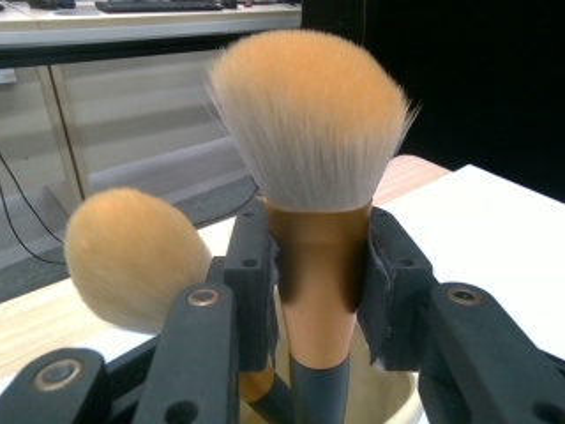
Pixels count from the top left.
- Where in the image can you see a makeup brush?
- (311,159)
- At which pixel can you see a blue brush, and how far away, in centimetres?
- I can't tell, because I don't see any blue brush.
